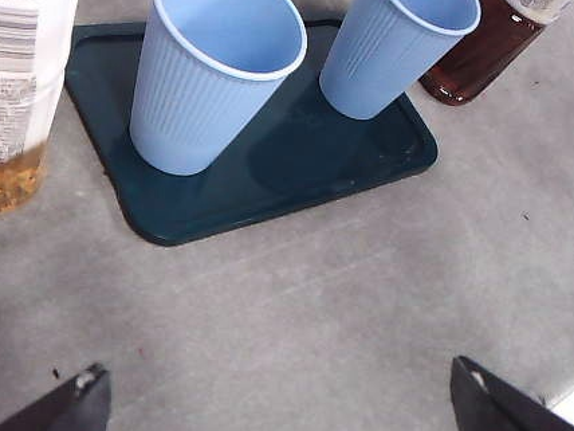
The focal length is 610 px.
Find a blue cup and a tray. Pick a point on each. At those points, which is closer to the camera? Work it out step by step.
Blue cup: at (396, 19), depth ≈ 38.9 cm
Tray: at (301, 156), depth ≈ 43.6 cm
Depths: 38.9 < 43.6
Closer: blue cup
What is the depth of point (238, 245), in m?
0.381
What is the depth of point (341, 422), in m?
0.354
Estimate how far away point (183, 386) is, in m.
0.325
